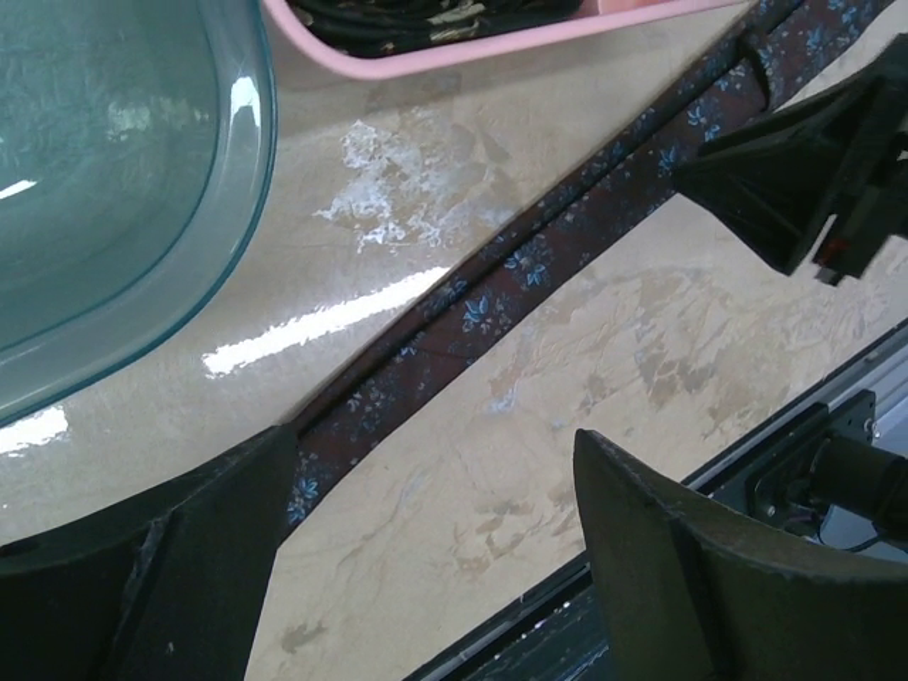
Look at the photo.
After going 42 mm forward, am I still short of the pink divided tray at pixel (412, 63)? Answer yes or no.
Yes.
